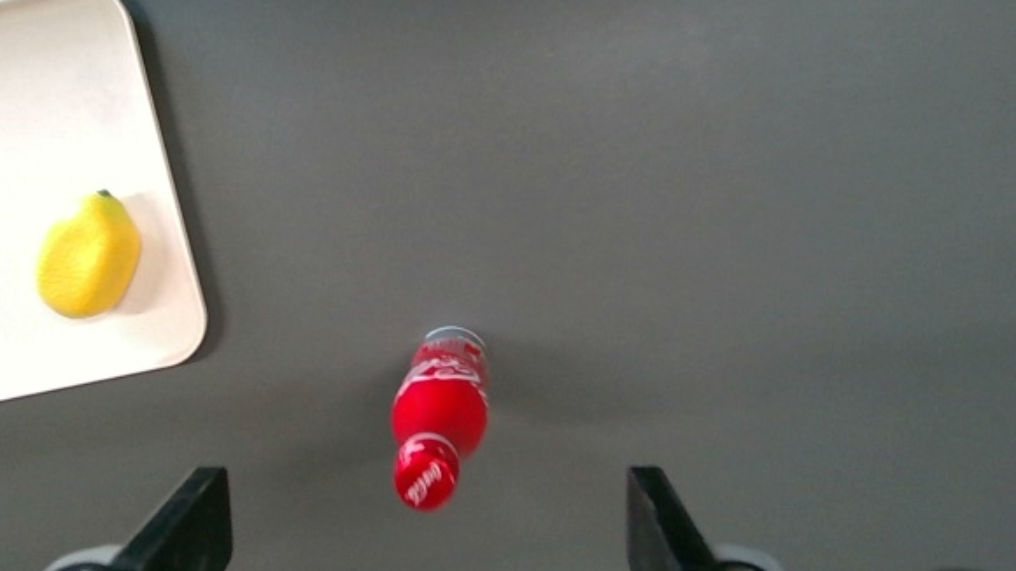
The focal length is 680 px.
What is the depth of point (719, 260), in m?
0.46
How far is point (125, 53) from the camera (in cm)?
45.3
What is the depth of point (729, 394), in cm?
47.0
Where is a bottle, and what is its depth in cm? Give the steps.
Pixel: (442, 396)
Opposite edges: (393, 418), (486, 418)
Apparent size = 486 - 393 = 93 px
Actual size: about 4.8 cm
Distance = focal length * actual size / apparent size = 680 * 4.8 / 93 = 35.1 cm
